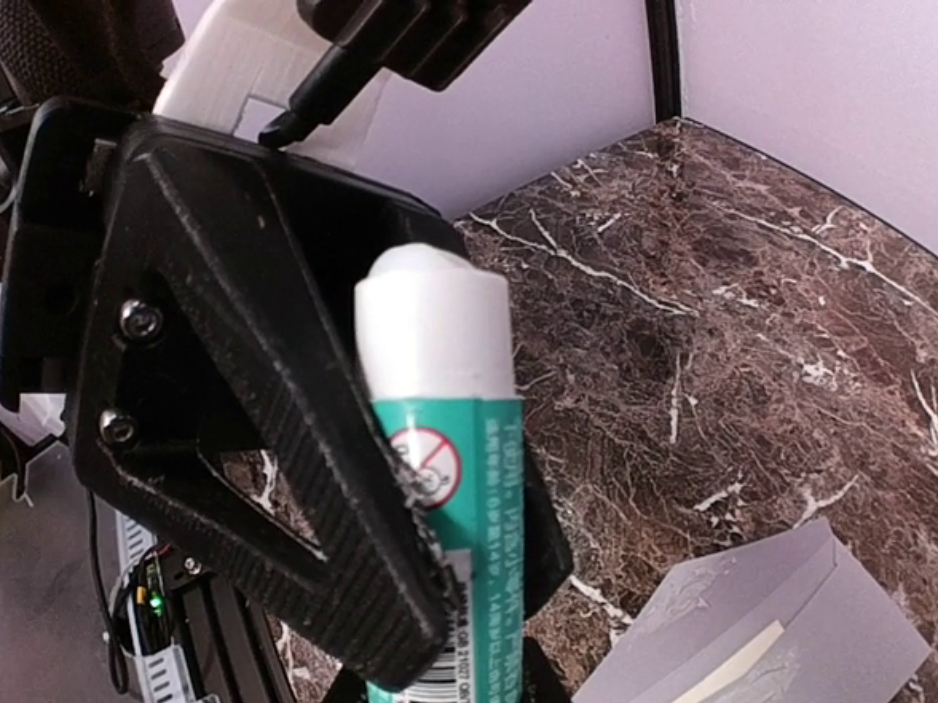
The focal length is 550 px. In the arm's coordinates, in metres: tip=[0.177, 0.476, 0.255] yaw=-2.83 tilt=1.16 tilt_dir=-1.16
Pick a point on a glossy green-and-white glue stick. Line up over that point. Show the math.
Glossy green-and-white glue stick: pixel (458, 479)
Spot straight below the gripper: (445, 660)
Error right in the picture ≈ 0.012 m
Error up in the picture ≈ 0.014 m
Picture right, in the arm's axes = (cos(yaw), sin(yaw)) = (cos(-2.83), sin(-2.83)) = (-0.952, -0.307)
Picture up, in the arm's axes = (-sin(yaw), cos(yaw)) = (0.307, -0.952)
Move = error right × picture right + error up × picture up = 0.012 × (-0.952, -0.307) + 0.014 × (0.307, -0.952) = (-0.007, -0.017) m
Goal = tip + move = (0.177, 0.476) + (-0.007, -0.017) = (0.170, 0.459) m
Distance to move = √((-0.007)² + (-0.017)²) = 0.018 m
Lined up to begin with (within 0.02 m)? 0.018 < 0.02, so yes
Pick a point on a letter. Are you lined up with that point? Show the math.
Letter: pixel (697, 692)
Spot straight below the gripper: (445, 660)
Error right in the picture ≈ 0.095 m
Error up in the picture ≈ 0.009 m (as if seen from straight overhead; perspective puts the point's pixel below the landing spot)
Picture right, in the arm's axes = (cos(yaw), sin(yaw)) = (cos(-2.83), sin(-2.83)) = (-0.952, -0.307)
Picture up, in the arm's axes = (-sin(yaw), cos(yaw)) = (0.307, -0.952)
Move = error right × picture right + error up × picture up = 0.095 × (-0.952, -0.307) + 0.009 × (0.307, -0.952) = (-0.088, -0.038) m
Goal = tip + move = (0.177, 0.476) + (-0.088, -0.038) = (0.089, 0.438) m
Distance to move = √((-0.088)² + (-0.038)²) = 0.096 m
Lined up (within 0.02 m)? 0.096 ≥ 0.02, so no
